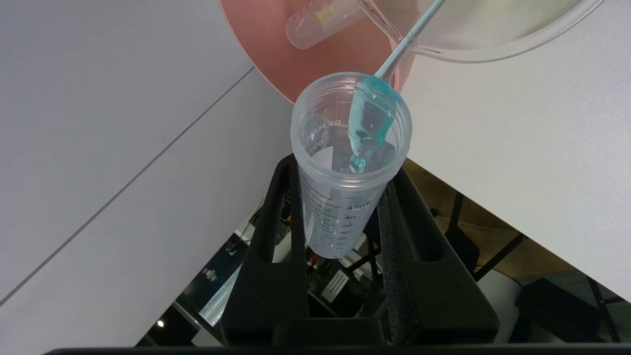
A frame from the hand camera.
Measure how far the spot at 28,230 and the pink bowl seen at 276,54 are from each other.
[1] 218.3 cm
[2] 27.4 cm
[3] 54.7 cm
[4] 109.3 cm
[2] 27.4 cm
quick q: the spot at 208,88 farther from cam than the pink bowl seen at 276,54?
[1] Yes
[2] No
[1] Yes
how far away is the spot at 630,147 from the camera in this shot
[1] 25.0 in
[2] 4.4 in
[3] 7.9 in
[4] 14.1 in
[3] 7.9 in
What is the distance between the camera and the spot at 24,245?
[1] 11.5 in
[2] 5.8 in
[1] 11.5 in
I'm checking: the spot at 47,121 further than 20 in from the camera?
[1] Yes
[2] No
[2] No
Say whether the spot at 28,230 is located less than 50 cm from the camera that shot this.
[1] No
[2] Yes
[2] Yes
